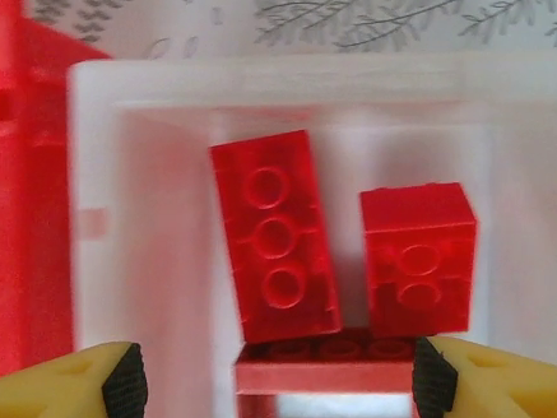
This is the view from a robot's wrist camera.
the point at (510, 236) camera depth	15.8 centimeters
the white bin at (105, 250) camera distance	10.9 centimeters
distance camera to the point at (228, 200)	15.6 centimeters
the point at (269, 194) depth value	15.6 centimeters
3D distance between the point at (510, 236) and the white bin at (105, 250)	12.1 centimeters
farther from camera (the point at (157, 315) vs the point at (349, 72))	The point at (157, 315)
the point at (444, 300) depth estimate	15.1 centimeters
distance camera to the point at (407, 24)	17.1 centimeters
